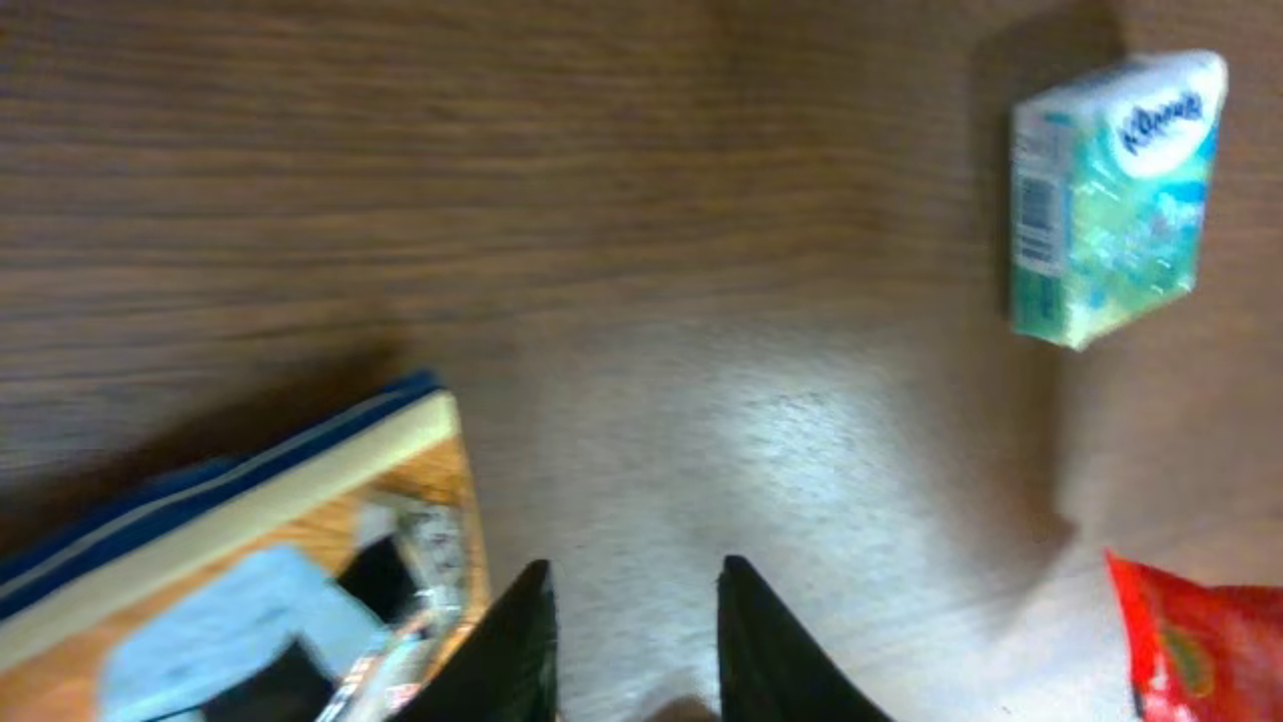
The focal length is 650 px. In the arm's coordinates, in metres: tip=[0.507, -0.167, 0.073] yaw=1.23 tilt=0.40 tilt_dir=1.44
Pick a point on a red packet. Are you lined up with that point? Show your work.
Red packet: at (1205, 630)
Going straight down, the gripper lands at: (520, 388)
Gap right in the picture ~ 0.260 m
Gap up in the picture ~ -0.128 m
Picture right, in the arm's axes = (cos(yaw), sin(yaw)) = (cos(1.23), sin(1.23)) = (0.334, 0.942)
Picture up, in the arm's axes = (-sin(yaw), cos(yaw)) = (-0.942, 0.334)
Move = gap right * picture right + gap up * picture up = 0.260 * (0.334, 0.942) + (-0.128) * (-0.942, 0.334) = (0.207, 0.202) m
Goal = tip + move = (0.507, -0.167) + (0.207, 0.202) = (0.714, 0.035) m
Distance to move = sqrt(0.207**2 + 0.202**2) = 0.289 m
Lined up (within 0.02 m)? 0.289 >= 0.02, so no
